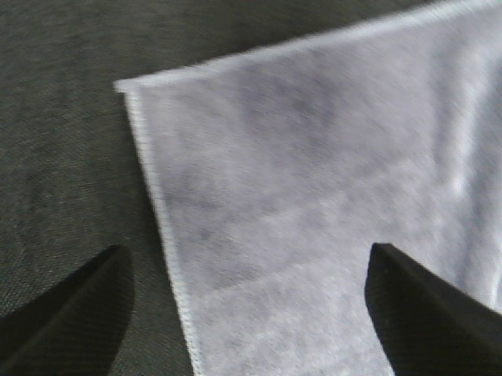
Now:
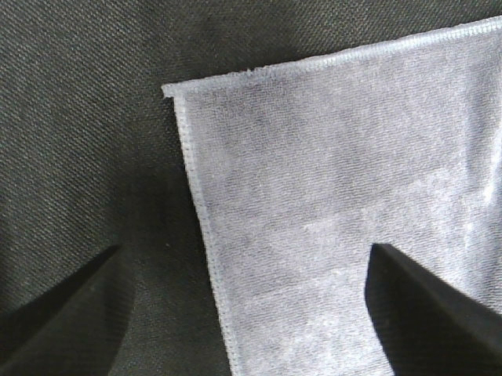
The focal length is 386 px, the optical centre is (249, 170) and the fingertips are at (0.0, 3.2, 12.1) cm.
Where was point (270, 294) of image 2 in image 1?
[231, 288]
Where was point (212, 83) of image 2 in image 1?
[165, 77]
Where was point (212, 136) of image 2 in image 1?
[167, 130]
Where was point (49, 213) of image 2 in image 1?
[13, 205]
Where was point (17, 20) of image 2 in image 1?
out of view
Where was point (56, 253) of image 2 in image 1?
[20, 244]
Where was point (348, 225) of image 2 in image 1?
[310, 219]
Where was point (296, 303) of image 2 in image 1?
[258, 299]
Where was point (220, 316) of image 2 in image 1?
[180, 309]
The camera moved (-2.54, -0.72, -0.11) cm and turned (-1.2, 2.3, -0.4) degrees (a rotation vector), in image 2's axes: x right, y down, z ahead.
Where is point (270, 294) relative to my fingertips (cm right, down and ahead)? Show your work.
Match in image 1: (231, 288)
Lens distortion: small
With the camera's turn undone = (231, 288) rotated by (1.2, -2.3, 0.4) degrees = (215, 279)
Disparity in x = 215 − 270 = -55 px
Pixels from centre = 215 − 249 = -34 px
Depth = (focal length × move right − pixels from centre × move ahead) / disparity = (386 × (-2.54) − (-34) × (-0.11)) / (-55) = (-980.44 − 3.74) / (-55) = -984.18 / (-55) = 17.9 cm
Right of the camera = (x − centre x) × depth / focal length = (270 − 249) × 17.9 / 386 = 1.0 cm
Down from the camera = (y − centre y) × depth / focal length = (294 − 170) × 17.9 / 386 = 5.8 cm
Offset = (right, down, depth) − fingertips = (1.0, 5.8, 17.9) − (0.0, 3.2, 12.1) = (1.0, 2.6, 5.8) cm
Would the fingertips close on that exact spot? no
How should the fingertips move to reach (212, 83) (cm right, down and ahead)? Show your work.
Match in image 1: (165, 77)
Lens distortion: small
With the camera's turn undone = (165, 77) rotated by (1.2, -2.3, 0.4) degrees = (149, 67)
Disparity in x = 149 − 212 = -63 px
Pixels from centre = 149 − 249 = -100 px
Depth = (focal length × move right − pixels from centre × move ahead) / disparity = (386 × (-2.54) − (-100) × (-0.11)) / (-63) = (-980.44 − 11) / (-63) = -991.44 / (-63) = 15.7 cm
Right of the camera = (x − centre x) × depth / focal length = (212 − 249) × 15.7 / 386 = -1.5 cm
Down from the camera = (y − centre y) × depth / focal length = (83 − 170) × 15.7 / 386 = -3.5 cm
Offset = (right, down, depth) − fingertips = (-1.5, -3.5, 15.7) − (0.0, 3.2, 12.1) = (-1.5, -6.7, 3.6) cm
Would the fingertips close on that exact spot? no
